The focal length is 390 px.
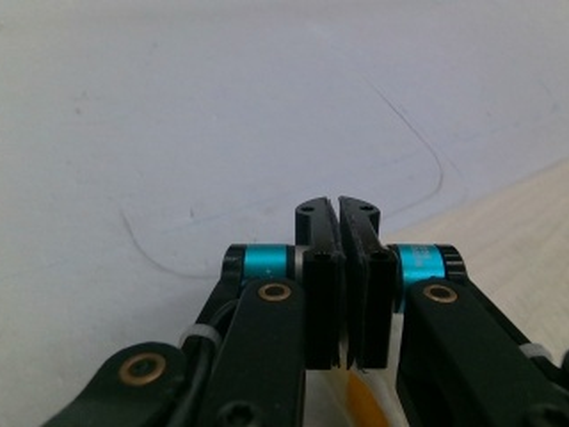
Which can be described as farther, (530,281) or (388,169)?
(388,169)

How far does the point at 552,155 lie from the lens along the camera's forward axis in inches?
8.20

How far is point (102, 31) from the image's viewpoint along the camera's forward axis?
20.3cm

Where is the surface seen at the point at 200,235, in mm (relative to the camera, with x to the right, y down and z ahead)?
(-30, 8, 136)

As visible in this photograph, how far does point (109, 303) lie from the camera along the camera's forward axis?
0.381ft

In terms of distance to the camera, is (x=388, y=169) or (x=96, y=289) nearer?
(x=96, y=289)

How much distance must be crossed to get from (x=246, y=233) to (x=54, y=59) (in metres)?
0.130

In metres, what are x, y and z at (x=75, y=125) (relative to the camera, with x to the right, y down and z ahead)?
(-0.085, -0.036, 0.158)

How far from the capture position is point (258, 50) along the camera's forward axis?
0.712ft

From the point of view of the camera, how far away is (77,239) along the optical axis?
0.127 m

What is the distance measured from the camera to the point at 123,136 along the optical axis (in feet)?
0.521

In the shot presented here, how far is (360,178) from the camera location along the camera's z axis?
0.169m

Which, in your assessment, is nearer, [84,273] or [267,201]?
[84,273]

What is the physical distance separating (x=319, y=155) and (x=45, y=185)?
108 millimetres

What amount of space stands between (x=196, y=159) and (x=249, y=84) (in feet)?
0.199

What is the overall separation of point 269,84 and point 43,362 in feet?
0.504

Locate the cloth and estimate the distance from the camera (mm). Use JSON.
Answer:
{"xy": [559, 241], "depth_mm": 168}

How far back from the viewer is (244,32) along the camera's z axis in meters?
0.227
